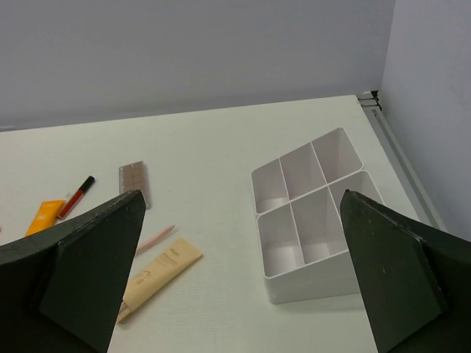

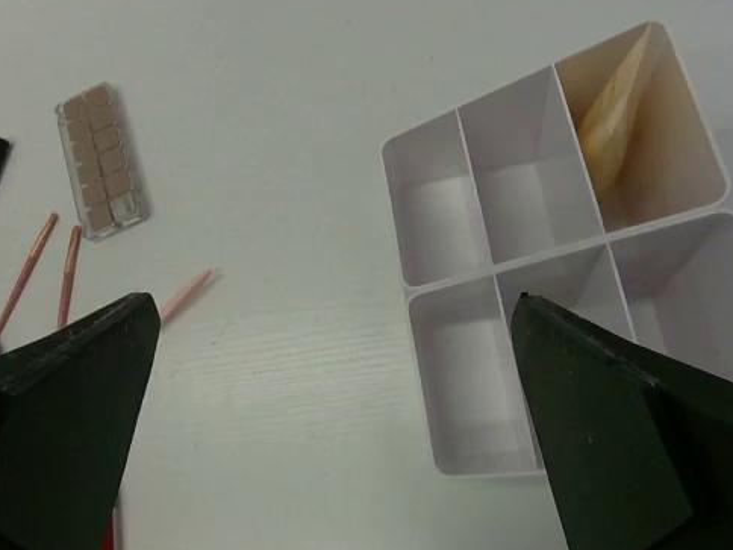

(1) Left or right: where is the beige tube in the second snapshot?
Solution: right
